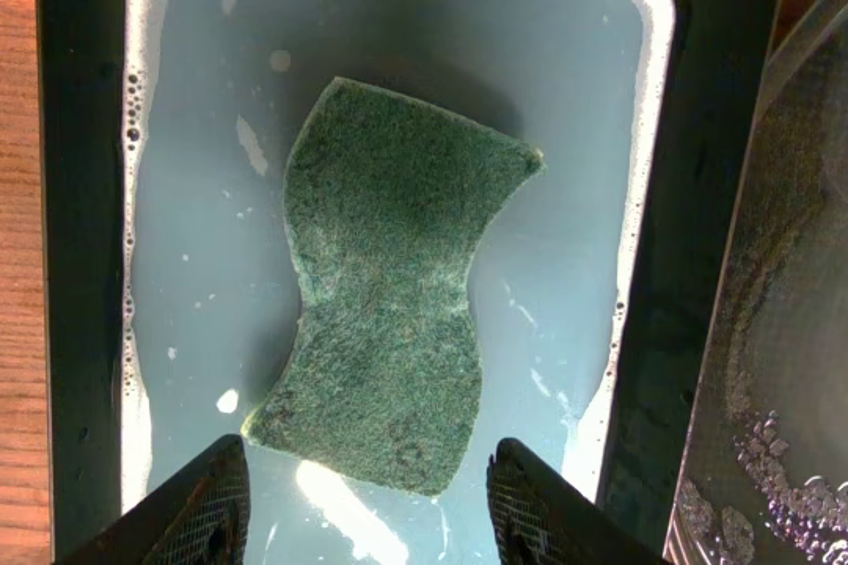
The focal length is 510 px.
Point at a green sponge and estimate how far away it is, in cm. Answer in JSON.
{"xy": [405, 174], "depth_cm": 14.4}
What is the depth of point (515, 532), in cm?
8.1
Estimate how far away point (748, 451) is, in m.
0.20
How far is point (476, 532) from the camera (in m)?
0.19
